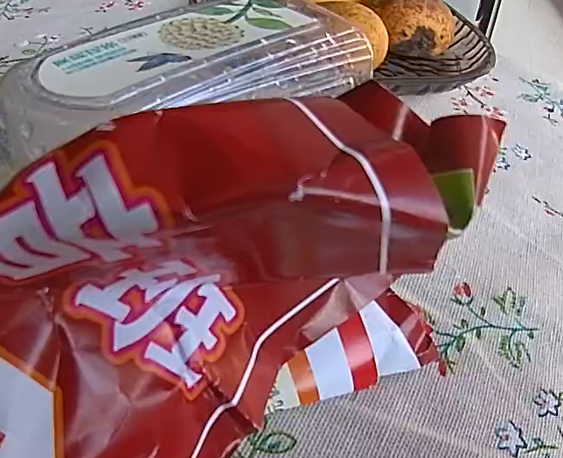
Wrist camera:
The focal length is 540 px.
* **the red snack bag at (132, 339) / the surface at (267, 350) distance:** 1.2 inches
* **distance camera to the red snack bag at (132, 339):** 3.1 inches
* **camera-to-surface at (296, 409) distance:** 4.6 inches
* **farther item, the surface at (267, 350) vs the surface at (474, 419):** the surface at (474, 419)
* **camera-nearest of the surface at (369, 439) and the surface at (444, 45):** the surface at (369, 439)
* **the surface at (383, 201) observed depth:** 2.6 inches
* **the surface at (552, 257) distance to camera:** 6.5 inches
